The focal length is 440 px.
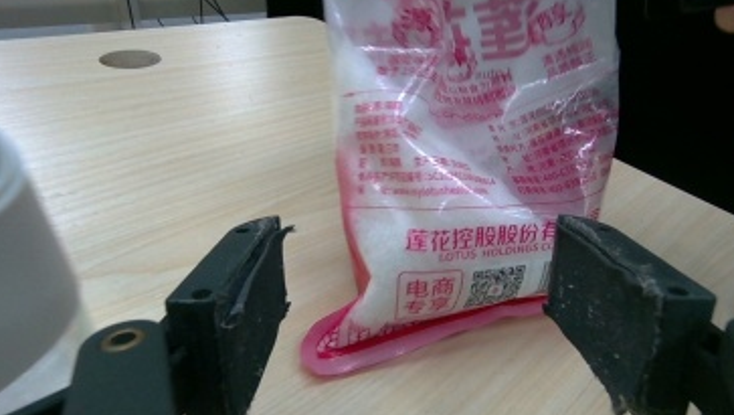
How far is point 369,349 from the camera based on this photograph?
0.585 feet

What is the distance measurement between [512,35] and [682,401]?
0.526 feet

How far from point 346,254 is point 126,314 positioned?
10.1cm

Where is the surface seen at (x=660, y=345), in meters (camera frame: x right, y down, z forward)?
(0.046, 0.022, 0.066)

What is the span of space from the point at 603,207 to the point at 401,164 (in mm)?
192

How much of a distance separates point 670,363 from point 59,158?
0.31 meters

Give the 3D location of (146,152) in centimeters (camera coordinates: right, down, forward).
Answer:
(-13.8, -3.4, 28.1)

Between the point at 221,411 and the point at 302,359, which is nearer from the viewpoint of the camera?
the point at 221,411

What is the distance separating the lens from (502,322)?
202mm

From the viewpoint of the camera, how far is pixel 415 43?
0.612ft

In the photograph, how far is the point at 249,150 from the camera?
300mm

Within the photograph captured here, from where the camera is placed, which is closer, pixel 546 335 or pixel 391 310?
pixel 391 310

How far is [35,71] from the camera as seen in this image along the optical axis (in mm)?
354

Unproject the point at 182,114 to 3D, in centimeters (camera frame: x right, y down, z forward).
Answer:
(-13.5, -6.9, 33.0)

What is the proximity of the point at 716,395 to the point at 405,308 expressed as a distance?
0.12 meters

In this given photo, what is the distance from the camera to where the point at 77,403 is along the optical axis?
0.05 meters

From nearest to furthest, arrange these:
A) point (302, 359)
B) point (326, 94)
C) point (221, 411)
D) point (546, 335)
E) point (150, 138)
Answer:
1. point (221, 411)
2. point (302, 359)
3. point (546, 335)
4. point (150, 138)
5. point (326, 94)

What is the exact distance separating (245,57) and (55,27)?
130.9 cm

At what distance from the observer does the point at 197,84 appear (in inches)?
14.90

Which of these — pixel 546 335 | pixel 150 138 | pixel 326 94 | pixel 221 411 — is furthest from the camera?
pixel 326 94

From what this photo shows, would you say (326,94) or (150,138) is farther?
(326,94)

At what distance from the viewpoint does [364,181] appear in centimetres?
18.3

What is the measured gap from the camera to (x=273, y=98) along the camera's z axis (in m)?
0.38
